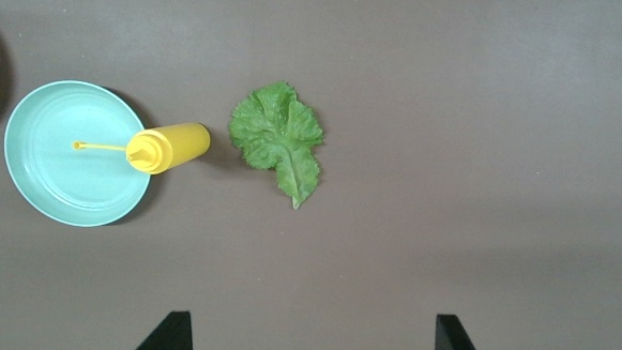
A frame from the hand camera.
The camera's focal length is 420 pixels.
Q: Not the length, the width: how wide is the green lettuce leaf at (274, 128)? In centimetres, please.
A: Around 14.1 cm across.
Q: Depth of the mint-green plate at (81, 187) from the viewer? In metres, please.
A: About 0.581 m from the camera.
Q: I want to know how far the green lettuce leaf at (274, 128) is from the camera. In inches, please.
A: 21.9 in.
